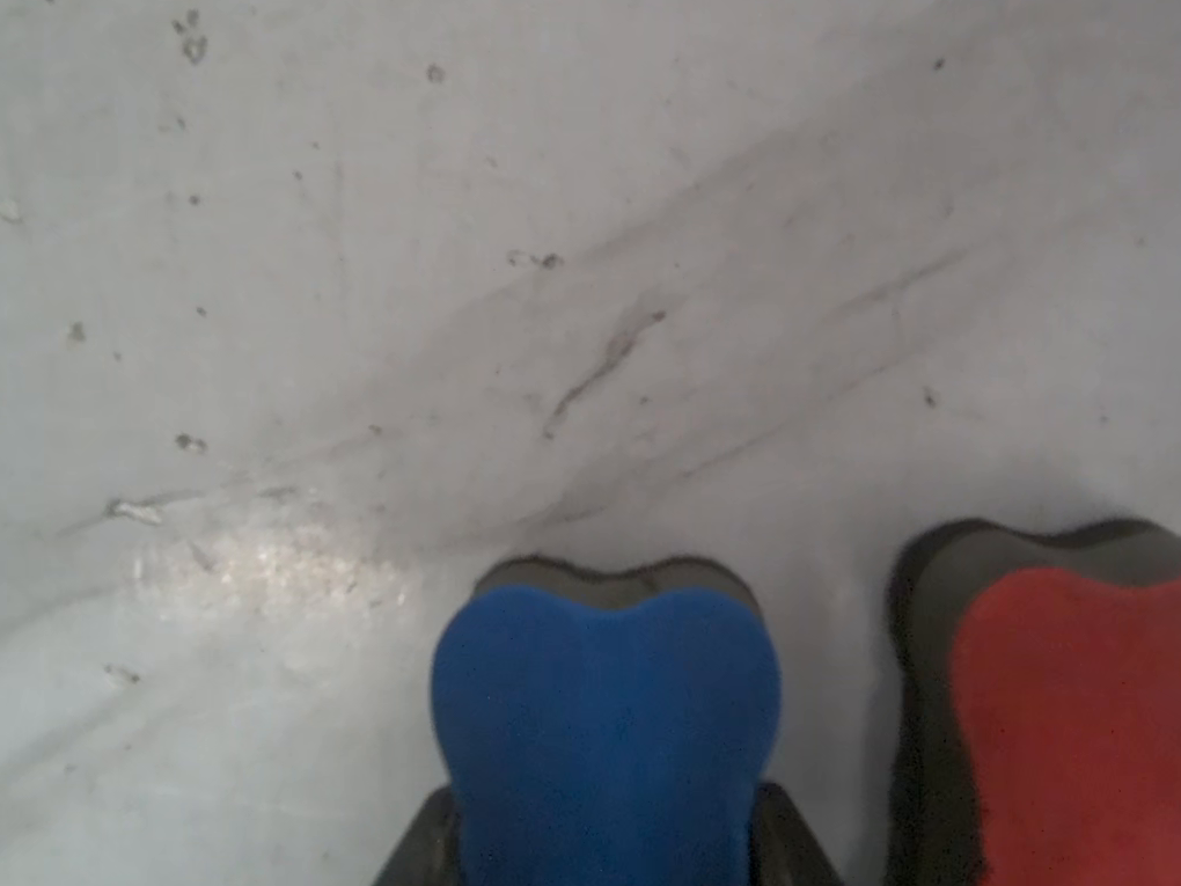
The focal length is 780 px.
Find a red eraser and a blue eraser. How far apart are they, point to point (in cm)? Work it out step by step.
Red eraser: at (1114, 770), depth ≈ 7.8 cm
Blue eraser: at (607, 698), depth ≈ 7.8 cm
Difference across the image ≈ 5.1 cm
Depth difference = 7.8 - 7.8 = 0.0 cm
Total distance = sqrt(difference across the image^2 + depth difference^2) = sqrt(5.1^2 + 0.0^2) = 5.1 cm
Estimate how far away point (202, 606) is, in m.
0.099
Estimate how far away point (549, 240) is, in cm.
9.1
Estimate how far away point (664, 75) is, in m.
0.088
